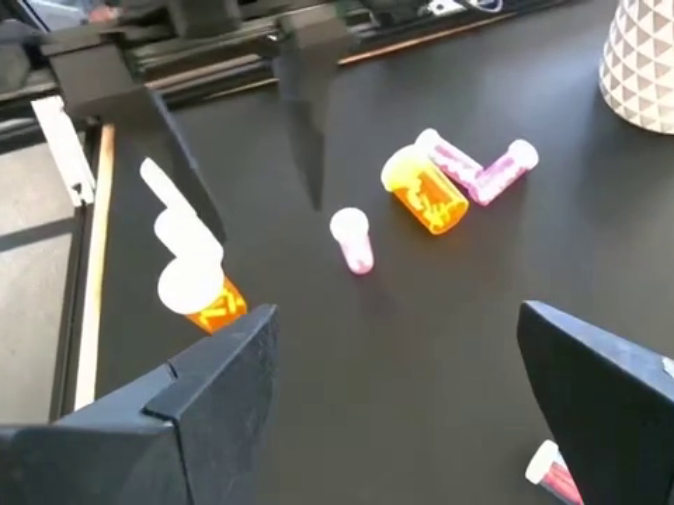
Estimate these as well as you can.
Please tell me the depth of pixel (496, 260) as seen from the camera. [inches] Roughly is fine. 14 inches.
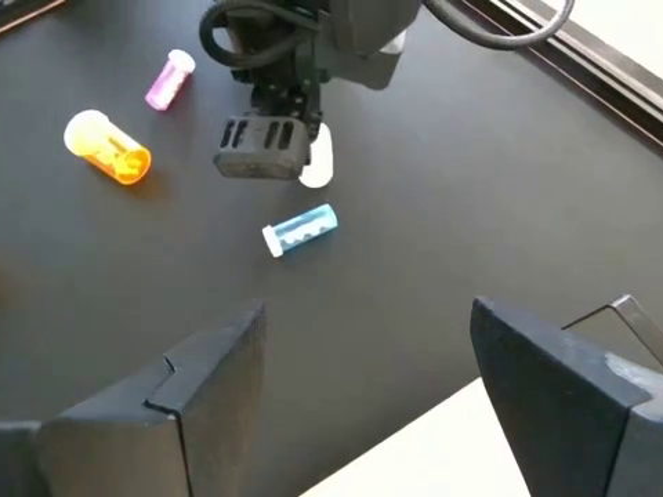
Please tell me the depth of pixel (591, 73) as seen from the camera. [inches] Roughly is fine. 18 inches.
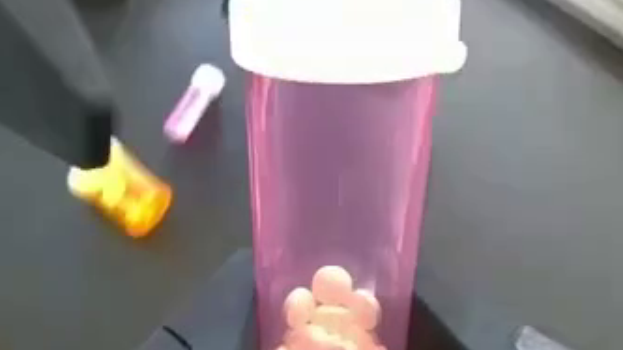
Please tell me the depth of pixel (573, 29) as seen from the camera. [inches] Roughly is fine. 23 inches.
